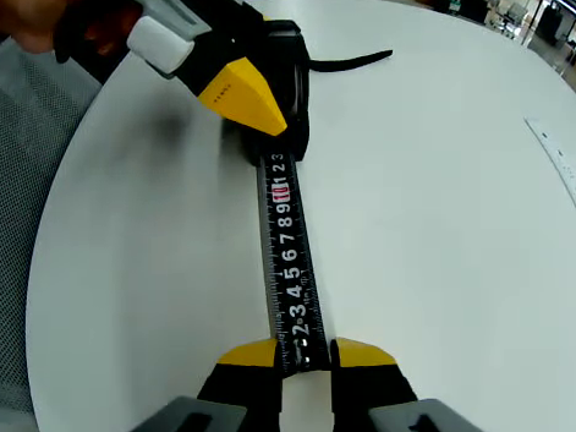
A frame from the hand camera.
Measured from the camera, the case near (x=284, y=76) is 0.134 m away.
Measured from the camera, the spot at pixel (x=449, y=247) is 0.144 m away.
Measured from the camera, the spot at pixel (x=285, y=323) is 0.111 m away.
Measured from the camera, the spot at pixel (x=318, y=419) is 0.103 m away.
